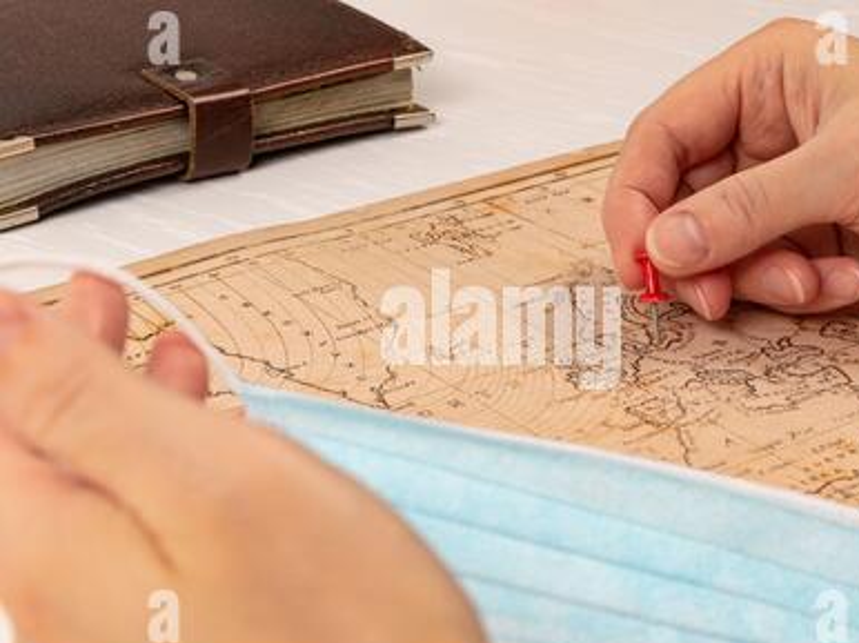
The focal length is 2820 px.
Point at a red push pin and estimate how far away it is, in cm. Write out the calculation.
Location: (653, 292)
Endpoints: (644, 252), (659, 341)
Size in pixels = sqrt((659 - 644)**2 + (341 - 252)**2) = 90 px
Real size ~ 2.1 cm
Distance = focal length * real size / size in pixels = 2820 * 2.1 / 90 = 65.8 cm
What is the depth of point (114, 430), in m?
0.447
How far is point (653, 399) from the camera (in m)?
0.626
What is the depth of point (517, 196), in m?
0.722
